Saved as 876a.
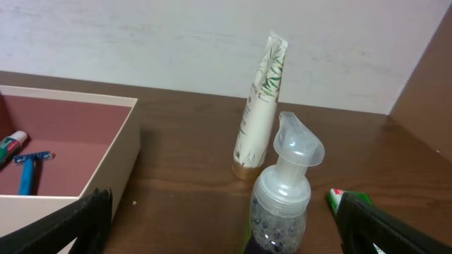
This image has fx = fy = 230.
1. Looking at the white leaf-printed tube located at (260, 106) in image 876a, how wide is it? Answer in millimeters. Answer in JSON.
{"estimate_mm": 40}
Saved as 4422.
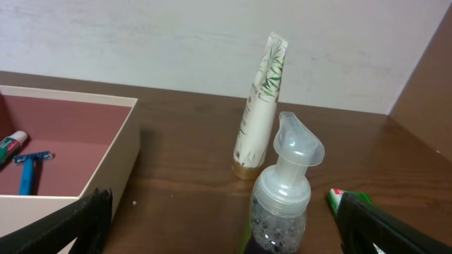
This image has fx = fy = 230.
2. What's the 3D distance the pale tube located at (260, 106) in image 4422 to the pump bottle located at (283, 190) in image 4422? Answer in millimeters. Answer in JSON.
{"estimate_mm": 143}
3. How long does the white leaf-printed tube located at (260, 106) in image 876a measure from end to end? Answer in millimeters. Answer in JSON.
{"estimate_mm": 208}
